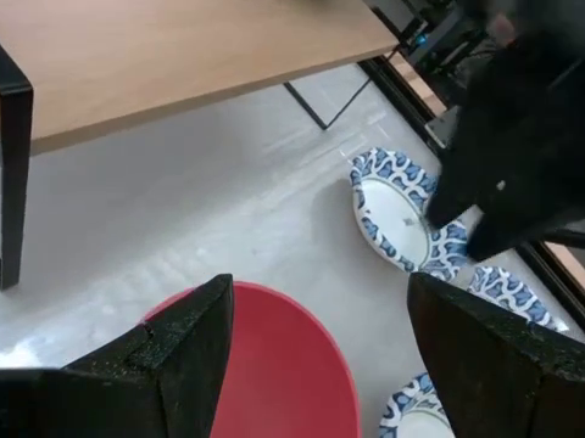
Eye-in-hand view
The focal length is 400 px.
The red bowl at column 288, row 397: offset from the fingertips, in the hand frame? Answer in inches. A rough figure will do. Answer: left by 0, down by 6 and forward by 5
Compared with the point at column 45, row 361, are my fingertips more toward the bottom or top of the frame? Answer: top
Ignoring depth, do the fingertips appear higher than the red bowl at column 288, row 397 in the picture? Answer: yes
